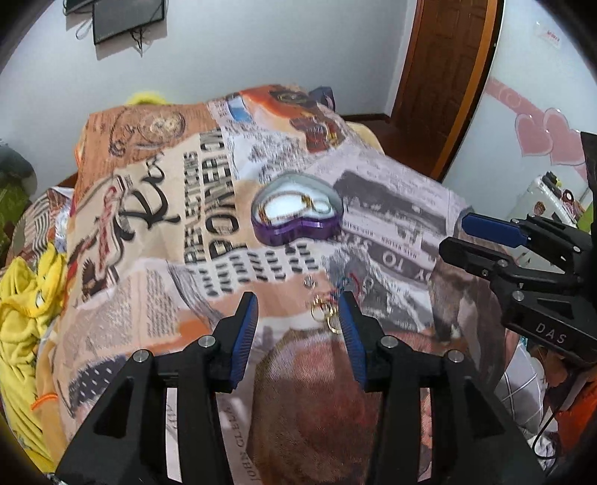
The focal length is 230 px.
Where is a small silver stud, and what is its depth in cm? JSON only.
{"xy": [309, 282], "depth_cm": 21.6}
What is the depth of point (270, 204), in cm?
26.2
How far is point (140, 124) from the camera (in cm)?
41.8
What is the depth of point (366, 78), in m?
1.528
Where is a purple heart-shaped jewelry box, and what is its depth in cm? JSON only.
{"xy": [297, 211], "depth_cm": 24.9}
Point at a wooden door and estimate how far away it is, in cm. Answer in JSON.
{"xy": [444, 82], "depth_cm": 120.8}
